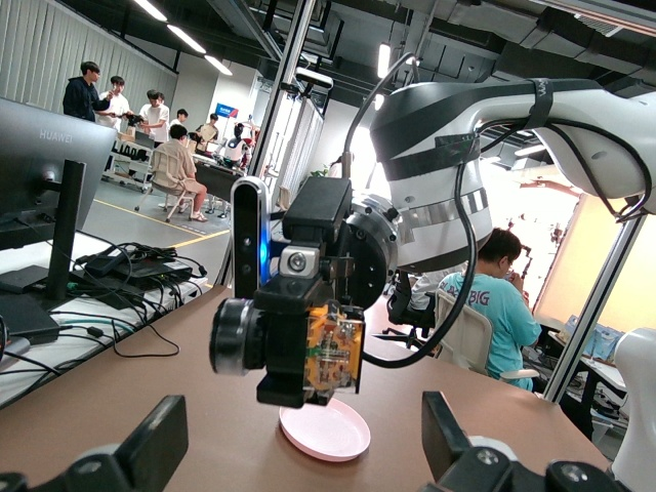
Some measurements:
The spot at pixel 514,331 — depth?
=> 227.5 centimetres
The spot at pixel 490,331 — depth?
=> 216.6 centimetres
The spot at pixel 292,212 — depth?
=> 27.5 centimetres
